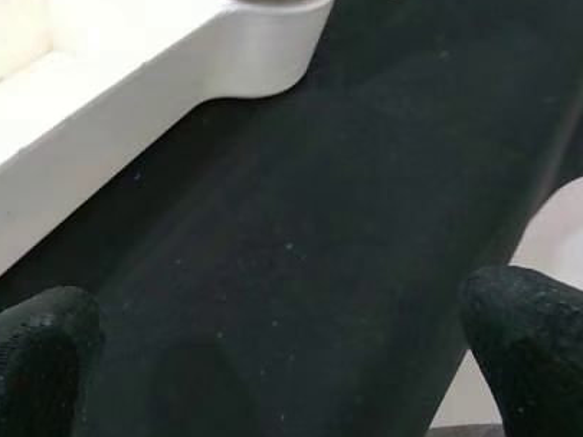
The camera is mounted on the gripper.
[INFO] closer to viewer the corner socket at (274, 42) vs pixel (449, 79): The corner socket at (274, 42).
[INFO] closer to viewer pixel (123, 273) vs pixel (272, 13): Pixel (123, 273).
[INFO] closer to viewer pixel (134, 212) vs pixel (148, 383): Pixel (148, 383).
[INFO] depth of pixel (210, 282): 0.181 meters.
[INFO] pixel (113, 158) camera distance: 0.184 meters.
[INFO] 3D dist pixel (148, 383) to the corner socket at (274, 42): 0.127 meters.
